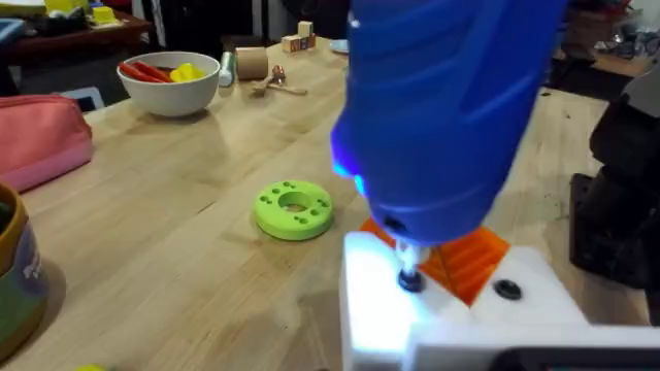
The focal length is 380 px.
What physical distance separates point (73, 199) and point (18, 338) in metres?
0.191

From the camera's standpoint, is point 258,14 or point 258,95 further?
point 258,14

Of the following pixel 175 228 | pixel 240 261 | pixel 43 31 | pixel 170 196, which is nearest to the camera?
pixel 240 261

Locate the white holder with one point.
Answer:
(376,308)

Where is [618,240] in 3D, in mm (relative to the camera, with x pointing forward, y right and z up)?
(423, 328, -58)

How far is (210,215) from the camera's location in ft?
1.394

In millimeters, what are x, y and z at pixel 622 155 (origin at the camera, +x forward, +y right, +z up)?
(382, 301, 35)

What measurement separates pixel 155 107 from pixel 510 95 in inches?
22.61

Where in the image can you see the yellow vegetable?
(89, 369)

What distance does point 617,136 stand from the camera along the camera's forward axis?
384 millimetres

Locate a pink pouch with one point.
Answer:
(37, 134)

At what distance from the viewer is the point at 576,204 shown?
47.6 centimetres

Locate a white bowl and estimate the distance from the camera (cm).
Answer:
[176,88], 54.4 cm

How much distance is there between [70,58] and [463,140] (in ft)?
12.707

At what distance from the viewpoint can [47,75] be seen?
2.834 metres

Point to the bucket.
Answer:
(12, 278)

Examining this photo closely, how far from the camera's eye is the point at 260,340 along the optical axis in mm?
307

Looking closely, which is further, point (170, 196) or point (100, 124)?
point (100, 124)

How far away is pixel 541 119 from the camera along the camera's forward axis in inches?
27.96

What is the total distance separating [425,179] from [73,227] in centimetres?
41.4

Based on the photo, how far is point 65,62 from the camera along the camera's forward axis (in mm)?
3068

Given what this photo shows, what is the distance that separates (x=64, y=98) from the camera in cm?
47.3
